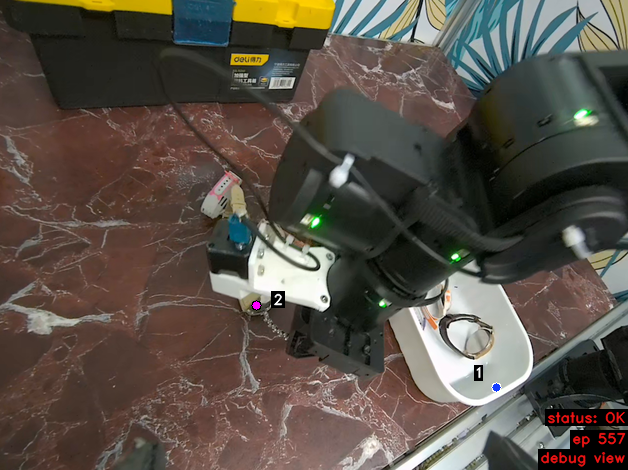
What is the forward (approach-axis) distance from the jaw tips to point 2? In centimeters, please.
around 26.1 centimetres

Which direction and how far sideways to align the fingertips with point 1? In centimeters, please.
right 20.8 centimetres

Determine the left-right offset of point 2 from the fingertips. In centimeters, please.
left 7.8 centimetres

